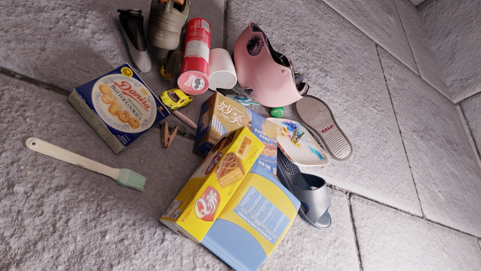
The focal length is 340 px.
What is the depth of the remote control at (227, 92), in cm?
86.5
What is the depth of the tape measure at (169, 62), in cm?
82.0
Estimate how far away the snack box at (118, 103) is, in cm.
70.3
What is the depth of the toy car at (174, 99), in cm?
79.8
